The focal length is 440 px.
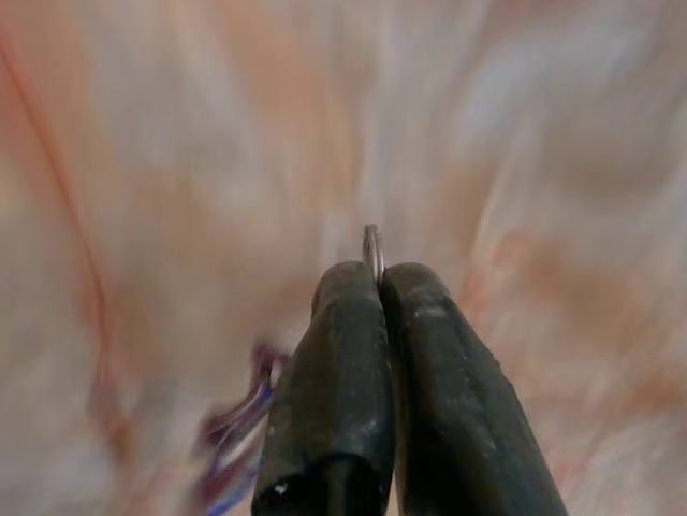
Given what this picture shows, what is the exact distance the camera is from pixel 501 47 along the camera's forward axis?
0.138 metres

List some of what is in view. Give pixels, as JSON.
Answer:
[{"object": "thin metal key ring", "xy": [371, 248]}]

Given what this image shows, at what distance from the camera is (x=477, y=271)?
0.198 m

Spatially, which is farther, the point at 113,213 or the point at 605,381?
the point at 605,381

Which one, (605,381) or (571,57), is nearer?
(571,57)

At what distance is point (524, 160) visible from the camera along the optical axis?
0.163 m

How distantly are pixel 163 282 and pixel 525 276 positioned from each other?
0.530 ft

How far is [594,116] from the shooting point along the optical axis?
15.5 centimetres

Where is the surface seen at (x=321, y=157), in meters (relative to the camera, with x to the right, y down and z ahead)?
(-0.007, -0.033, 0.153)

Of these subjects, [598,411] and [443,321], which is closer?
[443,321]

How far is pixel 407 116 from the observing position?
0.148 m

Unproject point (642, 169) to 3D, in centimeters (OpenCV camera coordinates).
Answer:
(12.1, -3.3, 17.3)

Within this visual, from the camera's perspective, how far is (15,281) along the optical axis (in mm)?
163

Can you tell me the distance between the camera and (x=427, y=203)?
0.169 m

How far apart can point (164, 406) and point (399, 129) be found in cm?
18.3

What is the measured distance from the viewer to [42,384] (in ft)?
0.662

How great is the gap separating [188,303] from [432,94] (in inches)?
4.99

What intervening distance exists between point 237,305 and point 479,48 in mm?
135
